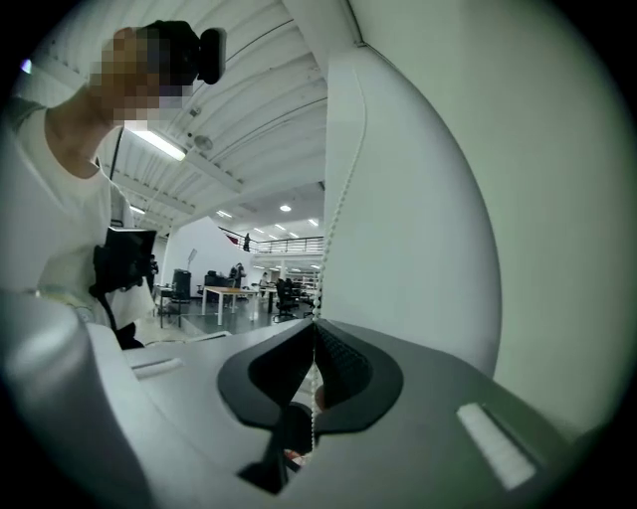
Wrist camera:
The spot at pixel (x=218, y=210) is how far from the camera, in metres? The spot at pixel (x=218, y=210) appears at a camera distance of 2.46 m.
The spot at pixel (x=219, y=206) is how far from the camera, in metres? The spot at pixel (x=219, y=206) appears at a camera distance of 2.33 m.
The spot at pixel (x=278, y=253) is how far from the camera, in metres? The spot at pixel (x=278, y=253) appears at a camera distance of 4.79 m.
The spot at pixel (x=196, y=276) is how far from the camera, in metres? The spot at pixel (x=196, y=276) appears at a camera distance of 3.65 m.
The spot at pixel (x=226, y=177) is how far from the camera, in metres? The spot at pixel (x=226, y=177) appears at a camera distance of 1.85 m.
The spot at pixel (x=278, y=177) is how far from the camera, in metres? The spot at pixel (x=278, y=177) appears at a camera distance of 1.84 m.
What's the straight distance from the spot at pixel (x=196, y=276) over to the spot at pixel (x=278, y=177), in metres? A string stretched from the spot at pixel (x=196, y=276) to the spot at pixel (x=278, y=177) would measure 3.93 m.
